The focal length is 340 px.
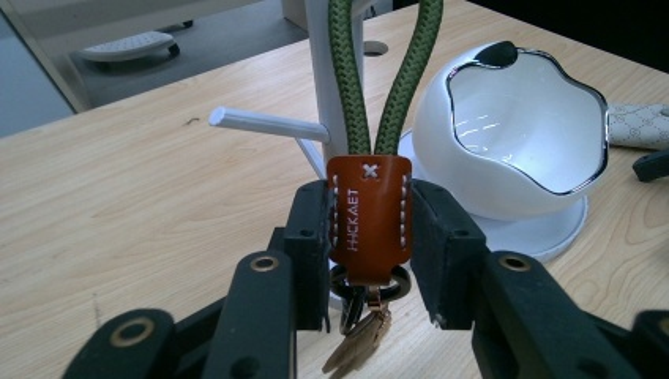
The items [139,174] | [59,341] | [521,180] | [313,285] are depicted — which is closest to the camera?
[313,285]

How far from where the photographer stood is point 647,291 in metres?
0.237

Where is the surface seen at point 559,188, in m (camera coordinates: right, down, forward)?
(0.156, 0.000, 0.234)

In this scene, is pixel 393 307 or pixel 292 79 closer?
pixel 393 307

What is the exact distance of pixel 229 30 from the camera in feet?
6.702

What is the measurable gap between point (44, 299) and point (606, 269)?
0.412 m

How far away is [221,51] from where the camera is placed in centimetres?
186.2

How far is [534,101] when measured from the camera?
27.6 centimetres

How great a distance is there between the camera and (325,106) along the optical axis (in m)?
0.143

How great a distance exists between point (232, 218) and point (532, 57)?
0.272m

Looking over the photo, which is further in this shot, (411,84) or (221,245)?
(221,245)

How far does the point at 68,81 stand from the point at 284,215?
5.127 ft

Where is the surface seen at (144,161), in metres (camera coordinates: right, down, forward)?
(-0.192, -0.028, 0.347)

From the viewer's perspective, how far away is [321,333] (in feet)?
0.735

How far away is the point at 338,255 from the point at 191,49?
2128 millimetres

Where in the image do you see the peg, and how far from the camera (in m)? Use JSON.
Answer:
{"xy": [269, 123], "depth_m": 0.121}

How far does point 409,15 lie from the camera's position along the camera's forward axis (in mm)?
587

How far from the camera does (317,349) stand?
218 mm

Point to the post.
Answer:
(335,101)
